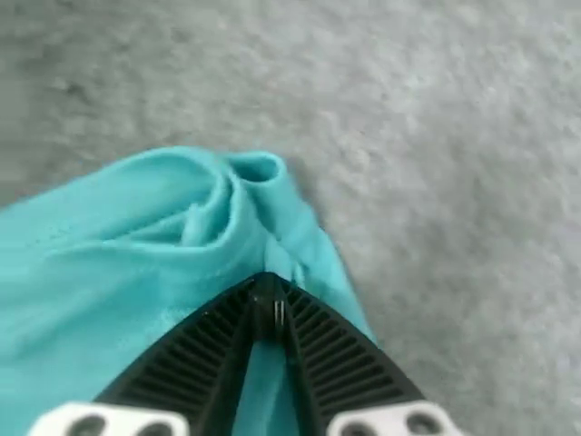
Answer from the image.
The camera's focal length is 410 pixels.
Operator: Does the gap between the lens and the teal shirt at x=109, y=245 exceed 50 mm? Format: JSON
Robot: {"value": true}
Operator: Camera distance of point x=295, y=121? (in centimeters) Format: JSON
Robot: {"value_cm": 12.7}
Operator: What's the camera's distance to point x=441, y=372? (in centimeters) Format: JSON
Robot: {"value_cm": 13.5}
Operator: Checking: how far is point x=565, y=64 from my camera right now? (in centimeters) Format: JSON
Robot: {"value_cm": 14.9}
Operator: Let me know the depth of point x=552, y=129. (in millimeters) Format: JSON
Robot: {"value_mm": 147}
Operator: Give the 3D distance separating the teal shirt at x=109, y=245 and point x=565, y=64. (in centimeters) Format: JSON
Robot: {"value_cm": 16.4}
